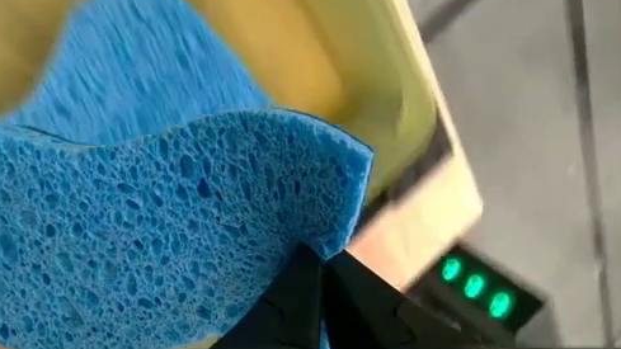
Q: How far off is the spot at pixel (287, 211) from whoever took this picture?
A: ~10.6 centimetres
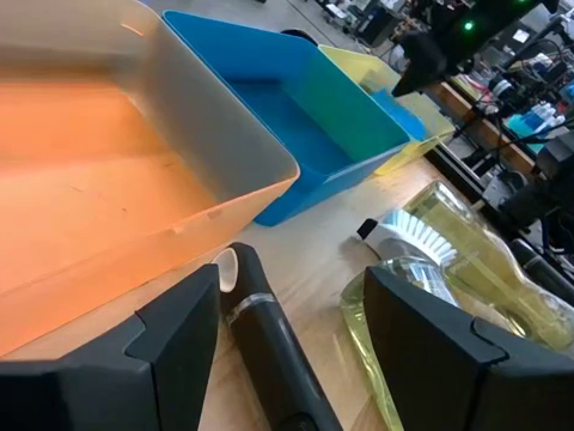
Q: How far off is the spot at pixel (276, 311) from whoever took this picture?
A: ~21.4 centimetres
